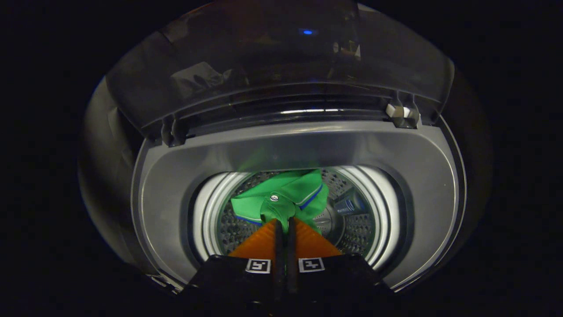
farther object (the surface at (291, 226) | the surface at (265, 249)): The surface at (291, 226)
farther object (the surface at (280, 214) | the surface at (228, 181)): The surface at (228, 181)
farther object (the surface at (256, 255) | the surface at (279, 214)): The surface at (279, 214)
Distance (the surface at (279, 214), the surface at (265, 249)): 2 inches
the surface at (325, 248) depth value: 3 inches
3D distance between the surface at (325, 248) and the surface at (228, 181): 6 inches
